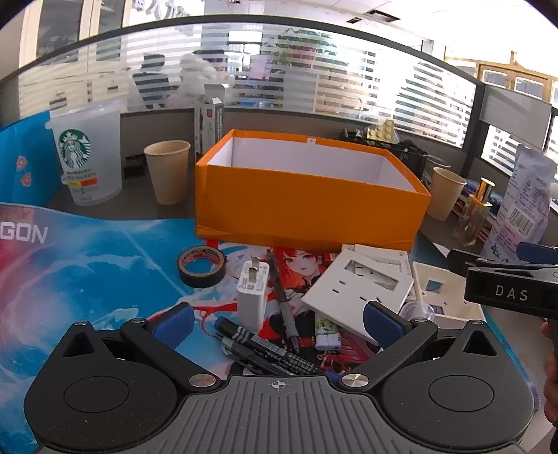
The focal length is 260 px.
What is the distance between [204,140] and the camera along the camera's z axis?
1.638 feet

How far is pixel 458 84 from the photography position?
0.471 m

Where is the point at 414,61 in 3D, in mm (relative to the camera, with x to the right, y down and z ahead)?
(319, -428, 448)

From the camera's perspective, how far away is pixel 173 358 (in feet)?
0.230

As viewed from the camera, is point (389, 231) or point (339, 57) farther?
point (339, 57)

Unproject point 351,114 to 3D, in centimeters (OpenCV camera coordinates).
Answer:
(16.3, -29.1, 53.3)

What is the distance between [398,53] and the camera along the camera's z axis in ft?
1.444

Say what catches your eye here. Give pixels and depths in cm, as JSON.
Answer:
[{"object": "orange box", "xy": [310, 195], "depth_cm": 29.6}]

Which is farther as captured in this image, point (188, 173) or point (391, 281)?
point (188, 173)

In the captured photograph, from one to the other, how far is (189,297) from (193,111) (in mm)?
429

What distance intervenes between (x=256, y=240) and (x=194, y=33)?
468mm

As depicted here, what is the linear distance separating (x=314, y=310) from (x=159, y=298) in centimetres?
15.9

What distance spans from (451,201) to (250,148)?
408mm

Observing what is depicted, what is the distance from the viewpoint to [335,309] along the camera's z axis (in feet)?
0.770

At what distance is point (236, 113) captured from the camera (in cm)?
51.6

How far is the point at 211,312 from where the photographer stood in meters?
0.245

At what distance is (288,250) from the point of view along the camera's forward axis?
0.335m

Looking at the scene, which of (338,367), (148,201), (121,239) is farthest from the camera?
(148,201)
